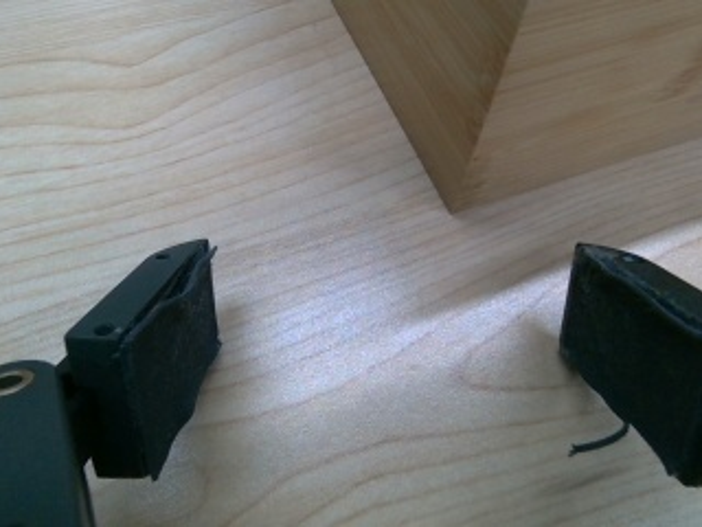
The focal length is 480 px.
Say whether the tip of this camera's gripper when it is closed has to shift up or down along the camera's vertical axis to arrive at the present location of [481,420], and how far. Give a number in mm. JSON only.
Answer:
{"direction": "down", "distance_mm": 29}

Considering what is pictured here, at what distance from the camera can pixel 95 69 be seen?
13.9cm

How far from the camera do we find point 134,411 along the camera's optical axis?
0.06m

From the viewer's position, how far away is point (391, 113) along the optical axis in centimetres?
13.1

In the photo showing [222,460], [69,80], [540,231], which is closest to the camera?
[222,460]

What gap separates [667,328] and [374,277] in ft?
0.19

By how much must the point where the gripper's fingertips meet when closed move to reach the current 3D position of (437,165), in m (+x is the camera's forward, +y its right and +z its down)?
(0.003, 0.013, -0.025)

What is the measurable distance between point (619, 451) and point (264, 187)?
0.315 ft

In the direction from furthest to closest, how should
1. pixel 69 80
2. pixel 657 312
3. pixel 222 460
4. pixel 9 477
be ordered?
pixel 69 80
pixel 222 460
pixel 657 312
pixel 9 477

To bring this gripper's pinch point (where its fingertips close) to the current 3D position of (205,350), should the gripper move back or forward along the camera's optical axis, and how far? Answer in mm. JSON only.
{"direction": "back", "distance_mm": 23}

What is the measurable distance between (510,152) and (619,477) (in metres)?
0.07

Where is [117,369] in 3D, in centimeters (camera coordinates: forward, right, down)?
(6.0, -3.0, 1.4)

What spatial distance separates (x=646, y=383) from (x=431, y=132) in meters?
0.07

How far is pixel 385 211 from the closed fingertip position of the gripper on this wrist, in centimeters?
1.5

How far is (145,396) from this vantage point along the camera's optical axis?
0.212 feet

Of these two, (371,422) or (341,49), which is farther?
(341,49)

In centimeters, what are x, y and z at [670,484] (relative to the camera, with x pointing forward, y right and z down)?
(9.0, 6.0, 4.1)

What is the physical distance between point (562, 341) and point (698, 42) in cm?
6.3

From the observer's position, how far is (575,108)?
9.6 centimetres

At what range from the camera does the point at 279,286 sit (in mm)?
107

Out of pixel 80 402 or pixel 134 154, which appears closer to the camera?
pixel 80 402

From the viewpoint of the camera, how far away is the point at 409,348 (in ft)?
0.33

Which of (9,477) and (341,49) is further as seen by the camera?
(341,49)

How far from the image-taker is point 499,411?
9.5cm

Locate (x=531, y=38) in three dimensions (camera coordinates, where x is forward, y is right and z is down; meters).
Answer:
(0.075, 0.028, -0.035)

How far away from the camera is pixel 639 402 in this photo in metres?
0.07

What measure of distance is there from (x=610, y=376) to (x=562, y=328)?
2.3 centimetres
